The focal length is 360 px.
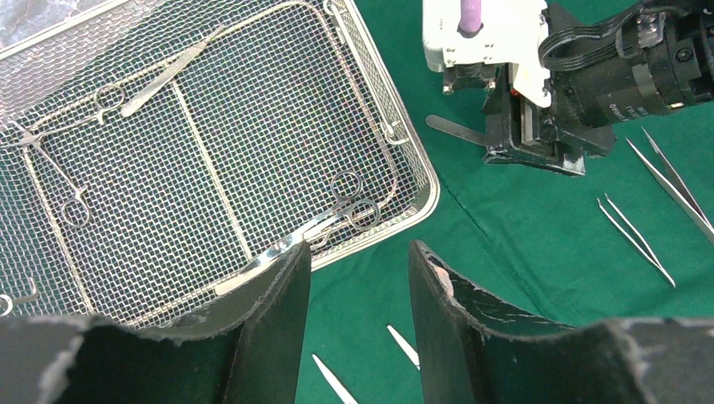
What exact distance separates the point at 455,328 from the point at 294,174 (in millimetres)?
272

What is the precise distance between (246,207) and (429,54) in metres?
0.227

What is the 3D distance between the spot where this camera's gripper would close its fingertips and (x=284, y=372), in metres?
0.062

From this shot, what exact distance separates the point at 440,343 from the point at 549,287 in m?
0.278

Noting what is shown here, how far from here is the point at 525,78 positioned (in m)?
0.187

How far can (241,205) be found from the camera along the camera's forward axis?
334 millimetres

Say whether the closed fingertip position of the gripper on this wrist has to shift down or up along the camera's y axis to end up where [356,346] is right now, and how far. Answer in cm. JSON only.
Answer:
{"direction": "down", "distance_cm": 11.0}

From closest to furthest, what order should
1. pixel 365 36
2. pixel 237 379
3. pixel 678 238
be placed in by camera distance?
pixel 237 379
pixel 365 36
pixel 678 238

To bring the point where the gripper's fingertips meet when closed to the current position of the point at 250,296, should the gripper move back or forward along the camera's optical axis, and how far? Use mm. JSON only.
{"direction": "back", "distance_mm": 60}

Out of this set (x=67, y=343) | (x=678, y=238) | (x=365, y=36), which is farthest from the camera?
(x=678, y=238)

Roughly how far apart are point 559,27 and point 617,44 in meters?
0.036

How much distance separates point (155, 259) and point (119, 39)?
0.212 metres

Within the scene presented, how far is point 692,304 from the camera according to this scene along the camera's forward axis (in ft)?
1.034

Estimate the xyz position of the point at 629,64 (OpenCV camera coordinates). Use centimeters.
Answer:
(13.4, -6.9, 18.0)

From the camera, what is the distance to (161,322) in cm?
32.8

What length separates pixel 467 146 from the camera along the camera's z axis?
0.328m

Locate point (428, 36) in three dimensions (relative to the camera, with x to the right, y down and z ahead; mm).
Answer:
(29, -74, 161)

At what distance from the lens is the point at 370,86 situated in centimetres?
26.8

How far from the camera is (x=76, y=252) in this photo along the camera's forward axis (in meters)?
0.336

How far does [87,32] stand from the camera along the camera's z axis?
346 mm

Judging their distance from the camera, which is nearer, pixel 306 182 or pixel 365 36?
pixel 365 36

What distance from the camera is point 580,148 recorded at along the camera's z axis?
0.228 meters

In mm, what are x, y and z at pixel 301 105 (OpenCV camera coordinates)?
(-56, -89, 332)

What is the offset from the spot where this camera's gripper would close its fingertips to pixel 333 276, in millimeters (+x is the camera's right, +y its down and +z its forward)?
(-24, 48, 178)

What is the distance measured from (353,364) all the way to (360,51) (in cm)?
26.3

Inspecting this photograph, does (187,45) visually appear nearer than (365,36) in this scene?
No
